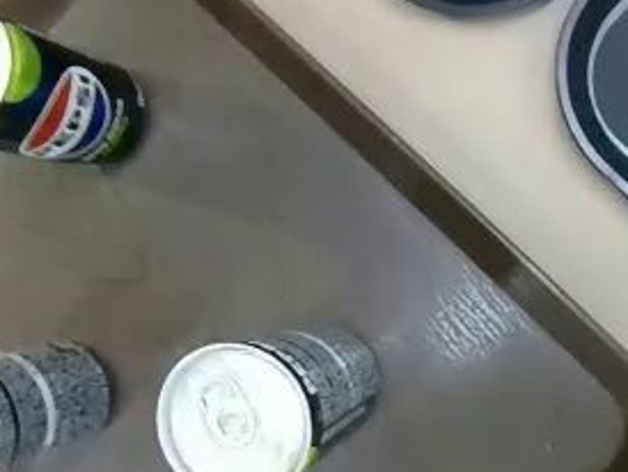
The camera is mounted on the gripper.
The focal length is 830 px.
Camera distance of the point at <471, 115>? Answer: 357 millimetres
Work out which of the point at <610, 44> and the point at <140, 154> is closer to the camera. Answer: the point at <610, 44>
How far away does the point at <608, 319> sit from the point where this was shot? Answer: 340 millimetres
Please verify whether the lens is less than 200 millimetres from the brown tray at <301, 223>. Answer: no
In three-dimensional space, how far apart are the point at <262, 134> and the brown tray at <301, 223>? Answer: 45 millimetres
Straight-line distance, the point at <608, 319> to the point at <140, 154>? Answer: 231 millimetres
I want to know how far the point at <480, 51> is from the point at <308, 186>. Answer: 98 millimetres
